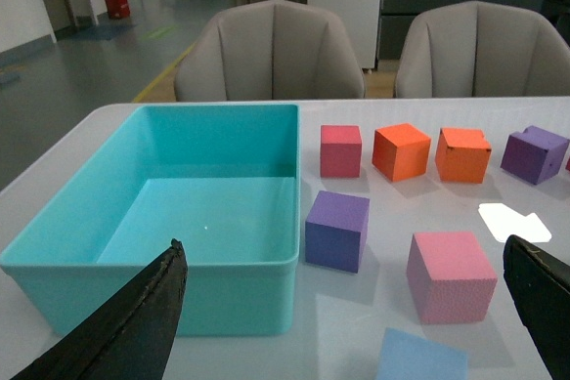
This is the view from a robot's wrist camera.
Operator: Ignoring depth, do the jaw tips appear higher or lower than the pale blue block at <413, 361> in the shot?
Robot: higher
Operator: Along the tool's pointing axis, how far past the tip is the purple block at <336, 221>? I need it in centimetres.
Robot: 23.8 centimetres
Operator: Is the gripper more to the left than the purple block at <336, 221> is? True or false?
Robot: true
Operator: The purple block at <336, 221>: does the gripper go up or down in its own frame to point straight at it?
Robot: down
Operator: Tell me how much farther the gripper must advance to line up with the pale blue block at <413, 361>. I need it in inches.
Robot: 3.4 inches
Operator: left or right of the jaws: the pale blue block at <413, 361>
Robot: right
